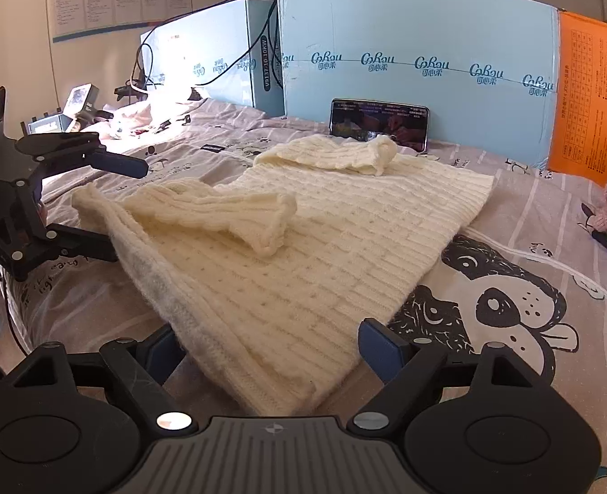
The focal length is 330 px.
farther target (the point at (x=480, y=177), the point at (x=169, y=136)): point at (x=169, y=136)
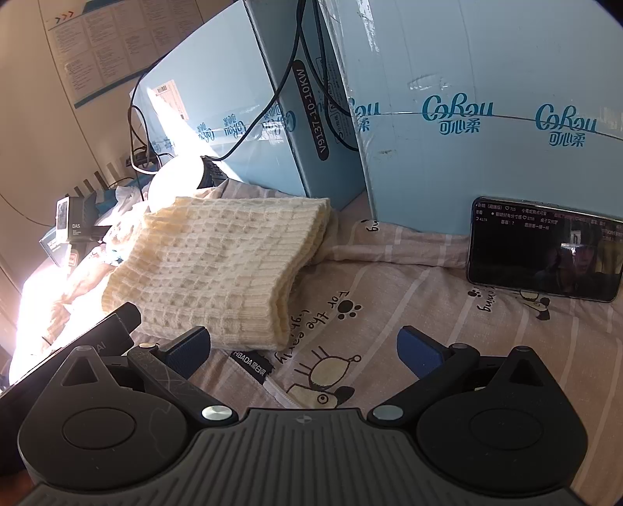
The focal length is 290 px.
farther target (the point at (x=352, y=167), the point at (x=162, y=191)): point at (x=162, y=191)
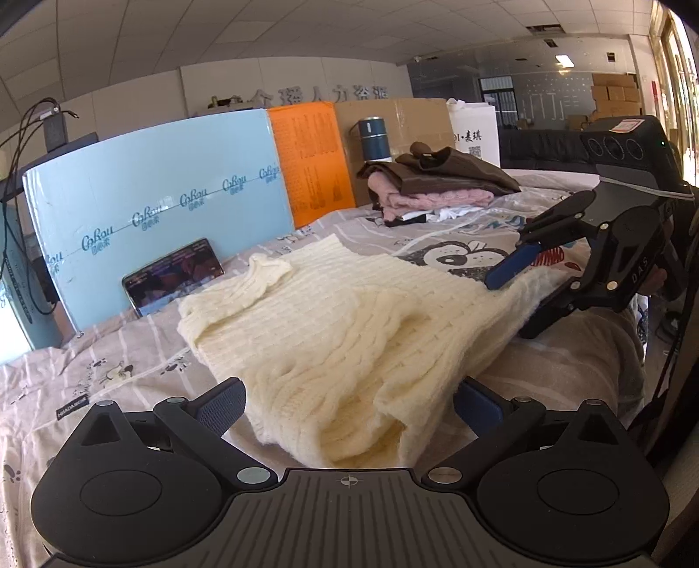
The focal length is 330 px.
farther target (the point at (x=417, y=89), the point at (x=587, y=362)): point at (x=417, y=89)
